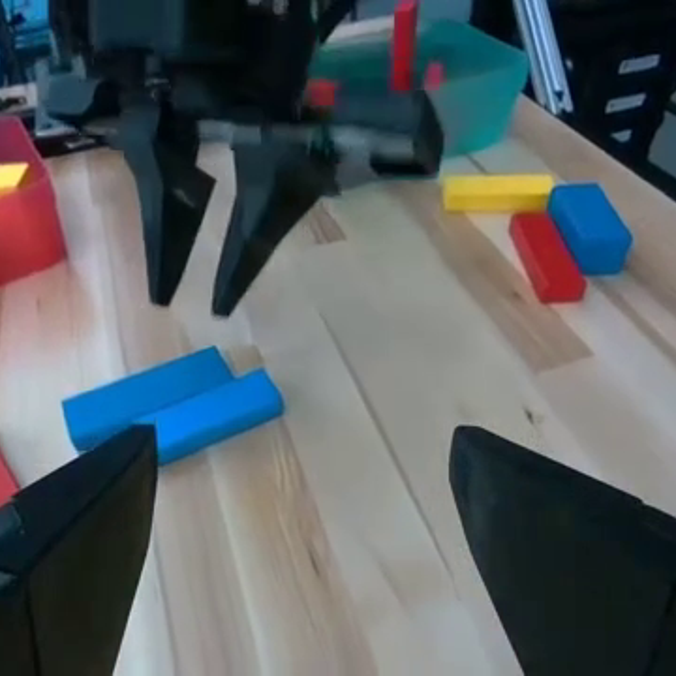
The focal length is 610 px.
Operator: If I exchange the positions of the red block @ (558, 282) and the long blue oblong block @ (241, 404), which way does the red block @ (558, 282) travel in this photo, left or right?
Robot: Left.
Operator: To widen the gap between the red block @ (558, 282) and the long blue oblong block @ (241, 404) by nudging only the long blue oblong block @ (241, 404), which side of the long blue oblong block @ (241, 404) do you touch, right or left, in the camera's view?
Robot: Right.
